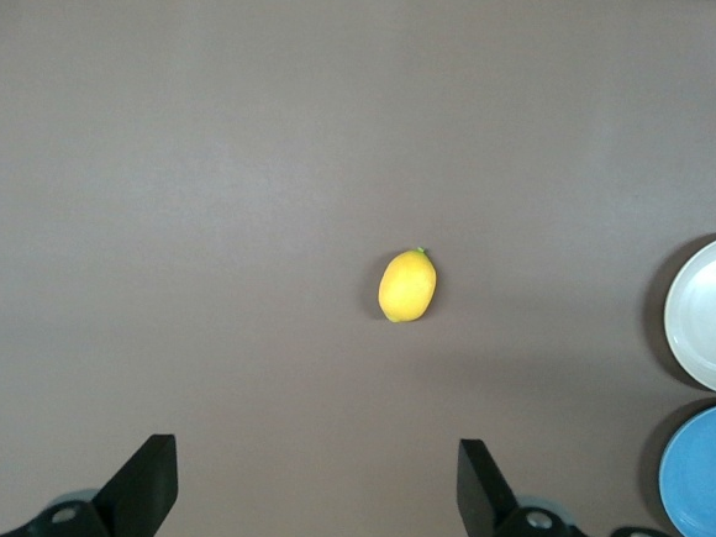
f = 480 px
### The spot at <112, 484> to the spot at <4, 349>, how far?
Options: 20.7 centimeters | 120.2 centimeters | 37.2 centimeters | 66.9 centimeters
66.9 centimeters

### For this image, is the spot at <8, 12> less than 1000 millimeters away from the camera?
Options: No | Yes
Yes

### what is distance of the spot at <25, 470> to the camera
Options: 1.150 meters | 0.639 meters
0.639 meters

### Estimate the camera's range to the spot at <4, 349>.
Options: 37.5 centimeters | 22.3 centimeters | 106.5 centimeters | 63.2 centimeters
63.2 centimeters

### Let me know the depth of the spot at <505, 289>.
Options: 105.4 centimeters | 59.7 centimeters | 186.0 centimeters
59.7 centimeters

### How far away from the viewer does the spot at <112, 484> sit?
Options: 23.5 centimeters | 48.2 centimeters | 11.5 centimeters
11.5 centimeters

